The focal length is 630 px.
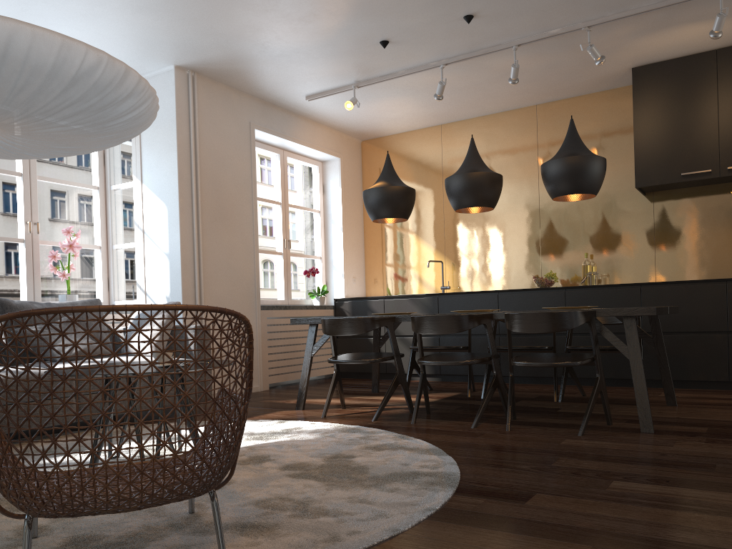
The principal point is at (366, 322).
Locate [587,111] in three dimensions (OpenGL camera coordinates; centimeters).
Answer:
(217, 206, -620)

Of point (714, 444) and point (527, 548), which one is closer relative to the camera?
point (527, 548)

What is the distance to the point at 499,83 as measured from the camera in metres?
5.85

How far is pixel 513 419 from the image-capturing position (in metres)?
3.95

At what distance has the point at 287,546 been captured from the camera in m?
1.84

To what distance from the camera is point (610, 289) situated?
5457 mm

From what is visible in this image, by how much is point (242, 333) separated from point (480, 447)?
5.97 feet

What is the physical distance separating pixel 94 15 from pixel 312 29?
150 centimetres

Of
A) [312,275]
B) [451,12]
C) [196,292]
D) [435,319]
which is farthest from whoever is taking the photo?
[312,275]

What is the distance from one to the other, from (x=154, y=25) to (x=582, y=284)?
4.41 meters

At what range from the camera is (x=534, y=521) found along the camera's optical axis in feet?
6.64

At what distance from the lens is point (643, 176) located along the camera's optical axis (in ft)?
18.1

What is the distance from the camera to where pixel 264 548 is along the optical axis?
72.1 inches

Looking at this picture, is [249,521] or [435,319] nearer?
[249,521]

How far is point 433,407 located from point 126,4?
3449 millimetres

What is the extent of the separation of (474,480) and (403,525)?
624 mm

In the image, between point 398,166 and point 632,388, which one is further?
point 398,166

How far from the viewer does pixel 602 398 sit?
3610 mm

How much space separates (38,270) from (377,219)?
9.15 ft

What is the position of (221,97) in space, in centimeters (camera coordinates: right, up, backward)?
(-129, 200, -565)

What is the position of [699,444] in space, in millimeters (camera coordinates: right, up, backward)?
(1619, -597, -3068)

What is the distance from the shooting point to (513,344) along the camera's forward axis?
5931 millimetres

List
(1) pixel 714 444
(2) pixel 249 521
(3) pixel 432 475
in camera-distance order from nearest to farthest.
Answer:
(2) pixel 249 521
(3) pixel 432 475
(1) pixel 714 444
